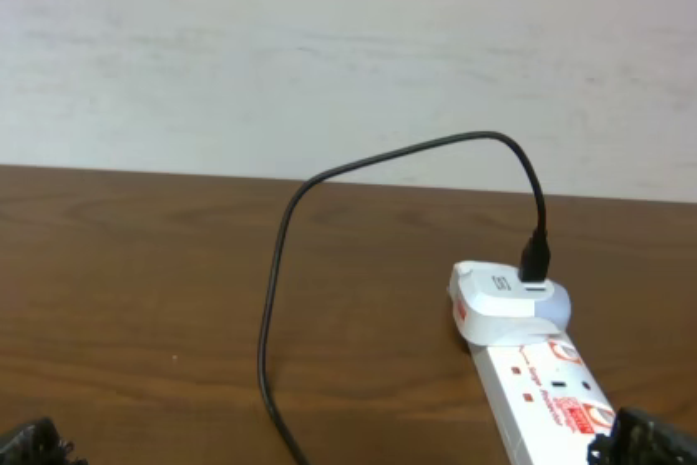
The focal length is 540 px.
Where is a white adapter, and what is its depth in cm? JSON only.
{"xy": [551, 409], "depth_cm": 29.4}
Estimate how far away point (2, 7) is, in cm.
52.4
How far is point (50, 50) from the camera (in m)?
0.543
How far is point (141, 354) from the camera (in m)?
0.348
